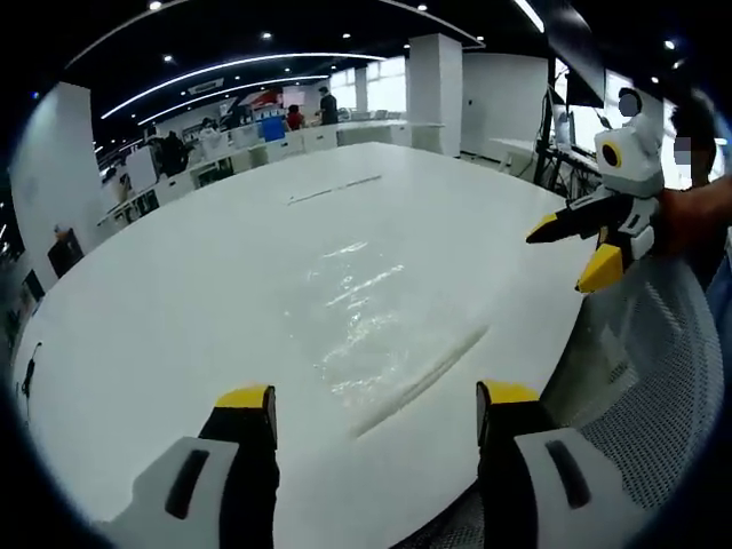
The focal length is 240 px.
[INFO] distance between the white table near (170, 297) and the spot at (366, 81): 6.52 metres.
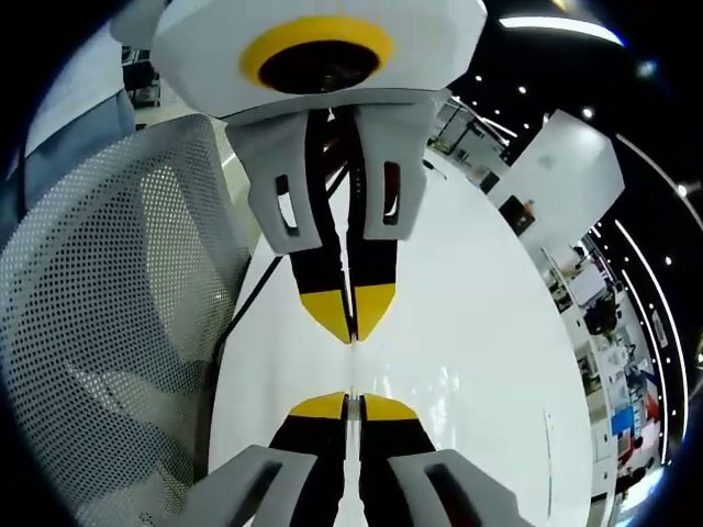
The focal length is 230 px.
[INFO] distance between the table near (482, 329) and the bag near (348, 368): 0.28 metres.
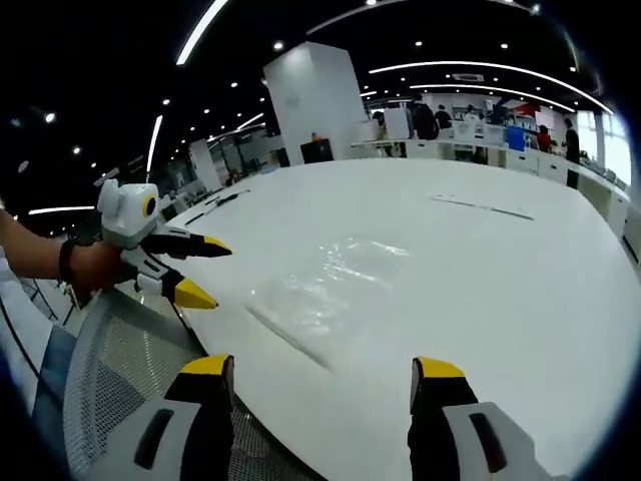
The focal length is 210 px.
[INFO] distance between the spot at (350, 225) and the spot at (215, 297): 0.31 metres.
